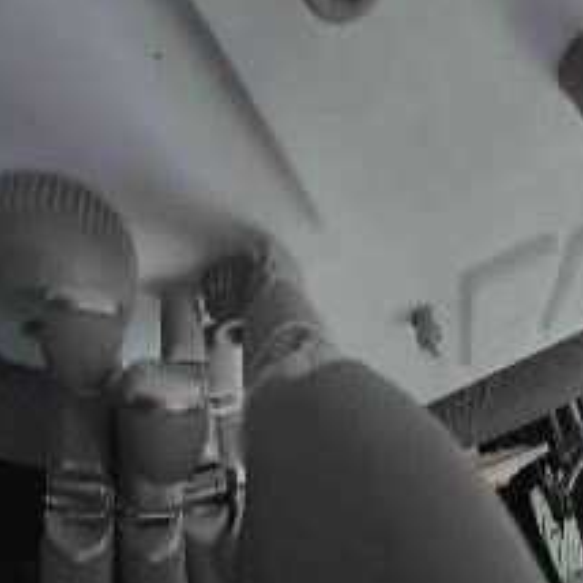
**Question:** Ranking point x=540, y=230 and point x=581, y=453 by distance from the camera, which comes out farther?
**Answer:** Point x=581, y=453

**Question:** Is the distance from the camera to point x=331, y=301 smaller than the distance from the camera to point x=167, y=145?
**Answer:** No

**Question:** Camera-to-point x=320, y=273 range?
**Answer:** 0.147 m

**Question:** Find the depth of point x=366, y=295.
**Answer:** 0.164 m

